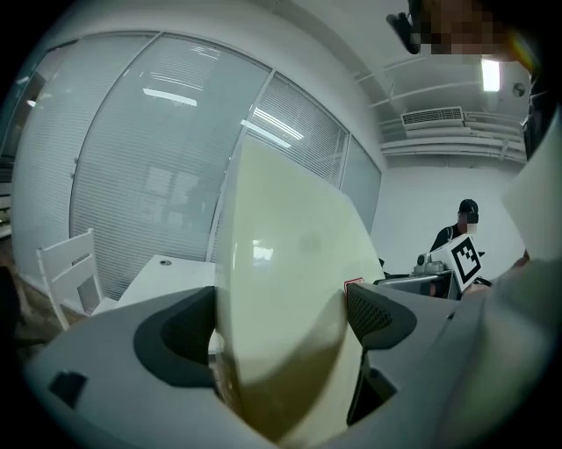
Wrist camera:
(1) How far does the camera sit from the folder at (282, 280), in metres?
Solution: 0.079 metres
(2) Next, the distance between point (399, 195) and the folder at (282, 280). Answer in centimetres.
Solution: 242.3 centimetres
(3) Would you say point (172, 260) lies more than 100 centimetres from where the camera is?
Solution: no
